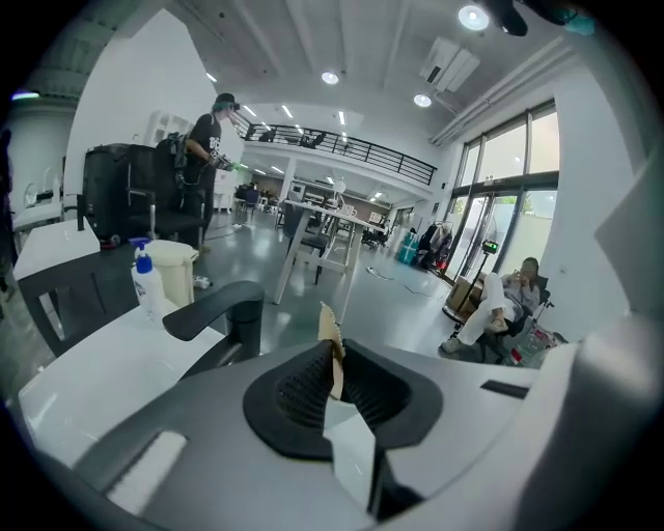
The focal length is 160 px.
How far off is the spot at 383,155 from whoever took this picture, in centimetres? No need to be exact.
472 centimetres.
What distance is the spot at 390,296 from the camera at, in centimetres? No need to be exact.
187 centimetres.
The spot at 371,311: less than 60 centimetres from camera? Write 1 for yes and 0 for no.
0
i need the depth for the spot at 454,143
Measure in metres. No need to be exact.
3.56 metres.
